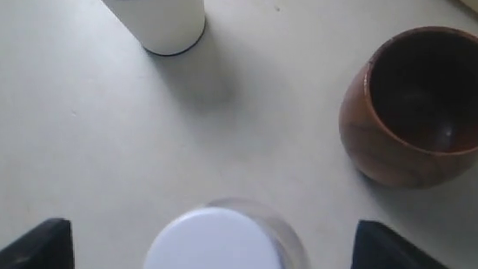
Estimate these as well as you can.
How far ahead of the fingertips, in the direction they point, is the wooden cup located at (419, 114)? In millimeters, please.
145mm

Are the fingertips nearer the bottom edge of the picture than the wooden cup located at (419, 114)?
Yes

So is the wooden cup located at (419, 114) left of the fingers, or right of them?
Right

